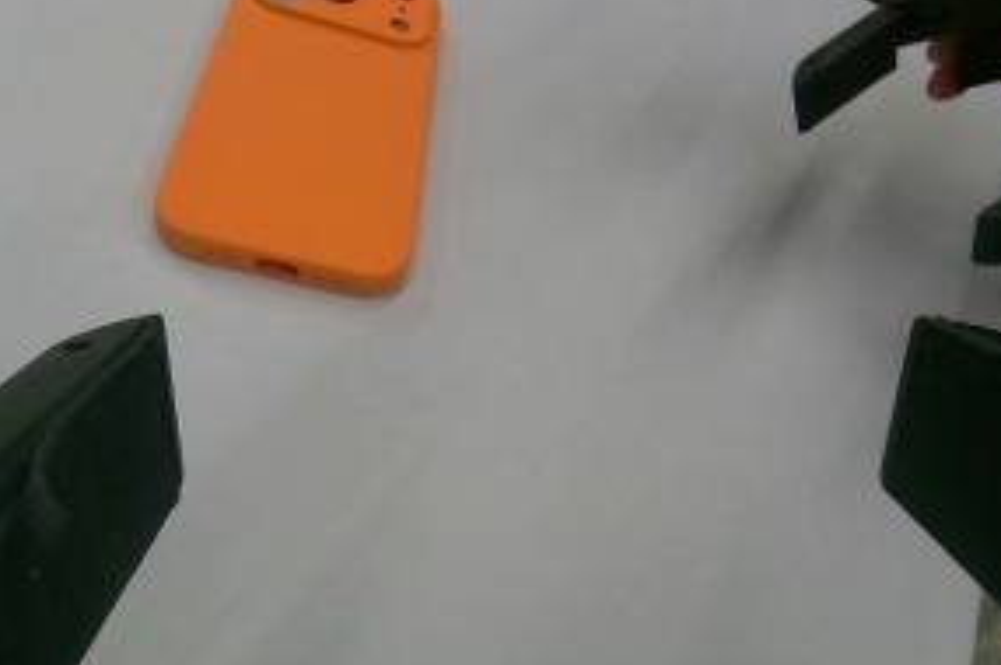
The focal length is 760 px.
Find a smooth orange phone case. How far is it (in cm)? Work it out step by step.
Location: (288, 187)
Edges: (196, 88), (424, 141)
Apparent size = √((424 - 196)² + (141 - 88)²) = 234 px
True size ≈ 7.5 cm
Distance = focal length · true size / apparent size = 760 · 7.5 / 234 = 24.4 cm
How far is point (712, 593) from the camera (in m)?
0.210
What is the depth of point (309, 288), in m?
0.225
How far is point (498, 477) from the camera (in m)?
0.210
